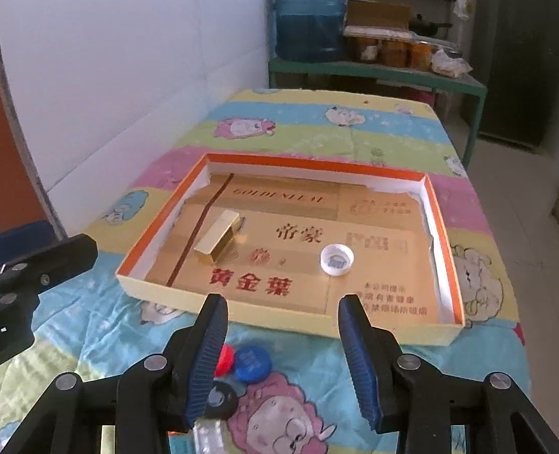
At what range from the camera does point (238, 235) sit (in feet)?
1.079

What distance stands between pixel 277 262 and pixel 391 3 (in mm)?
1138

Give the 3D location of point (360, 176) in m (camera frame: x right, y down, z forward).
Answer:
(0.104, -0.065, 0.391)

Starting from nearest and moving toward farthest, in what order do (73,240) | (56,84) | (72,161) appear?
(73,240) < (56,84) < (72,161)

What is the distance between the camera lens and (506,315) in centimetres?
23.7

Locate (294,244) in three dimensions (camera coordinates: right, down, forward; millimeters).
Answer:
(15, 17, 317)

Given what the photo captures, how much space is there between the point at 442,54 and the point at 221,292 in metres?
1.127

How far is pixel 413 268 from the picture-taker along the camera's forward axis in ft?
0.945

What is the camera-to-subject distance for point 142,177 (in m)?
0.443

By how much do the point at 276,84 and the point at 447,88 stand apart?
62.8cm

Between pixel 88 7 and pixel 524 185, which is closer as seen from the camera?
pixel 88 7

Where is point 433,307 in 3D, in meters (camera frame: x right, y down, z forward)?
(0.139, 0.074, 0.254)

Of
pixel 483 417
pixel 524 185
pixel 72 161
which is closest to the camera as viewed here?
pixel 483 417

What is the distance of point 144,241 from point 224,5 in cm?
62.8

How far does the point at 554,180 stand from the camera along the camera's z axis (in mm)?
1375

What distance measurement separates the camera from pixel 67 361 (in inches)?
8.47

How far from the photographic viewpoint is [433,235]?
0.314 meters

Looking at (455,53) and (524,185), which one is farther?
(524,185)

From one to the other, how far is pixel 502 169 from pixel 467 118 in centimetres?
66.8

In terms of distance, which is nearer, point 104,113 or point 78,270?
point 78,270

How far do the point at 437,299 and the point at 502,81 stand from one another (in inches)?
79.29

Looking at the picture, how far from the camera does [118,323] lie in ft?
0.819

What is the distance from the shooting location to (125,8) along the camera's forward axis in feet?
1.076
